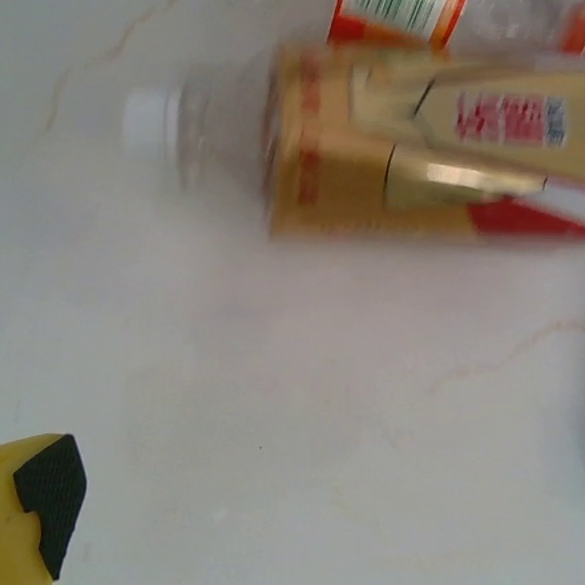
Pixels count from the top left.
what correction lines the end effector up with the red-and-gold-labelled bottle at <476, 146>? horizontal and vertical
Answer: right: 4.0 cm, then up: 3.7 cm
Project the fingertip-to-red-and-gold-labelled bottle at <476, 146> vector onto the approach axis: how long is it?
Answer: around 8.5 cm
